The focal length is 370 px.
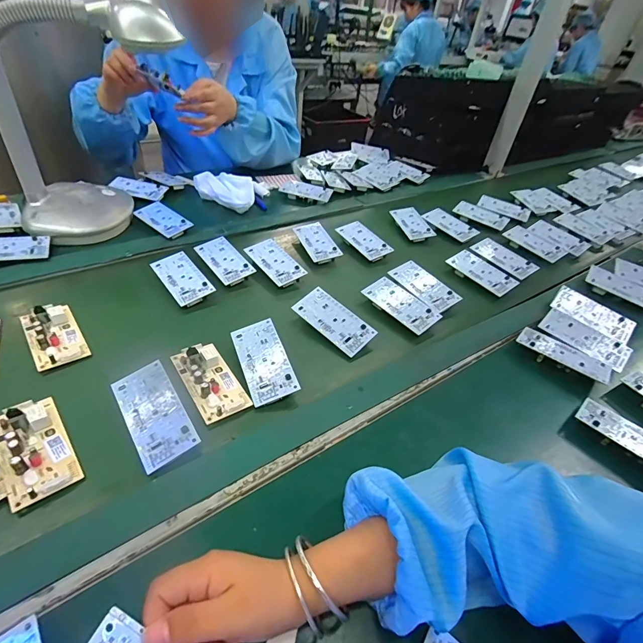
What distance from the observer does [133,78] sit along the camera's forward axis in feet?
2.174

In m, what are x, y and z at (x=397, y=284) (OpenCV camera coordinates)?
(0.118, -0.056, 0.585)

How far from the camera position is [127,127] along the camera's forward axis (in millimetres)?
793

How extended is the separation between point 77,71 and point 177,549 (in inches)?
58.29

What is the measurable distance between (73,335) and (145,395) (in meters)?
0.159

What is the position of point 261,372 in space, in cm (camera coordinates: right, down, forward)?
(-7.2, 6.2, 43.4)

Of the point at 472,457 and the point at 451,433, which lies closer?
the point at 472,457

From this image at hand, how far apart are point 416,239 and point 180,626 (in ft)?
2.228

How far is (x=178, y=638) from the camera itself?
0.203 m

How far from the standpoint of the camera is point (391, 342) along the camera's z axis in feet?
1.707

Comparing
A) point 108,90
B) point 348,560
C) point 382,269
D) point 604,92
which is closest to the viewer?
point 348,560

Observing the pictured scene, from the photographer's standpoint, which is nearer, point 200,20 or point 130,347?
point 130,347

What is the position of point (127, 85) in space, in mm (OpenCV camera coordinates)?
(-349, -422, 673)

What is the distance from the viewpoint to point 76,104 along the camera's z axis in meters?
0.747

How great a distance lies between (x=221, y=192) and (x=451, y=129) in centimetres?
62.1

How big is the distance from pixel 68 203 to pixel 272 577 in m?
0.664

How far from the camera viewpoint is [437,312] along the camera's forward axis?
1.795 feet

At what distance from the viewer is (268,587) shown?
0.234 m

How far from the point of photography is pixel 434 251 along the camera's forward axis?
0.702m

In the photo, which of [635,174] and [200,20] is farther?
[635,174]

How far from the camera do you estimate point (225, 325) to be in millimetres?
517

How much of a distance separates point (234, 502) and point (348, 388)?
17.8 cm

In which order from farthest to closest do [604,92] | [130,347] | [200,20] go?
1. [604,92]
2. [200,20]
3. [130,347]
